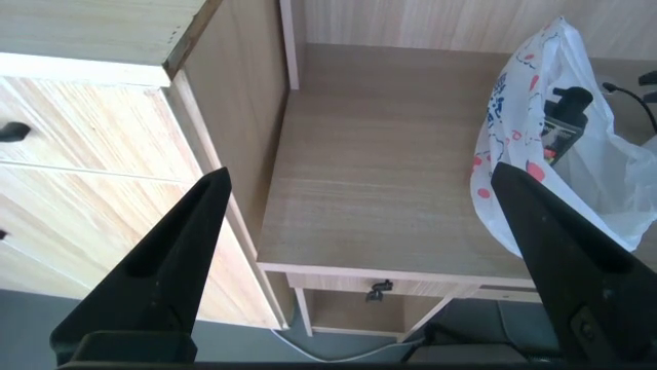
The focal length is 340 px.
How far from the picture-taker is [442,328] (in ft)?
3.423

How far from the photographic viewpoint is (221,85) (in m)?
0.341

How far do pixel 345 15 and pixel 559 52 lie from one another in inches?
14.09

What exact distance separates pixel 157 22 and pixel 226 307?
2.268 feet

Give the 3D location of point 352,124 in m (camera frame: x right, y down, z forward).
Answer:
(0.045, -0.111, 0.561)

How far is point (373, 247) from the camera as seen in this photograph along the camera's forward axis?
17.35 inches

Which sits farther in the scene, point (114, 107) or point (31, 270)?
point (31, 270)

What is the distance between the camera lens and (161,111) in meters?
0.276

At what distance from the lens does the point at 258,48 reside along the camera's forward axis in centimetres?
44.0

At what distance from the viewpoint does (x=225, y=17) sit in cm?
33.2

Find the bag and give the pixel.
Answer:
(543, 176)

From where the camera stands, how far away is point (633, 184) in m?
0.455

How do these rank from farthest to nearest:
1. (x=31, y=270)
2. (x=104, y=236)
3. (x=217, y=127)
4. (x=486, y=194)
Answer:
(x=31, y=270) > (x=104, y=236) > (x=486, y=194) > (x=217, y=127)

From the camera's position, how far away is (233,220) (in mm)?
446

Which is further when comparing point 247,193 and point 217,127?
point 247,193

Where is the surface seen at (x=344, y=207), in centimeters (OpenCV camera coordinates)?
(2.7, 1.9, 47.4)

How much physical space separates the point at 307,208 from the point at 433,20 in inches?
17.01

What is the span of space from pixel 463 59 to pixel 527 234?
65.3 centimetres
